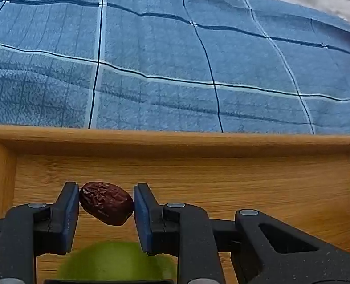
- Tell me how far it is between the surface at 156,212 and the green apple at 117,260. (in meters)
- Close to 0.030 m.
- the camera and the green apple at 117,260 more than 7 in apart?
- no
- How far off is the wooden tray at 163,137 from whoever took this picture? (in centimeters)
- I'd estimate 22.3 cm.
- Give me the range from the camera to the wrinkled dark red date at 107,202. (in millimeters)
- Depth: 138 mm.
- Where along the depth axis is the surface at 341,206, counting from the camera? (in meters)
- Looks like 0.256 m.
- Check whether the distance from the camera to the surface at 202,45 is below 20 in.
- yes
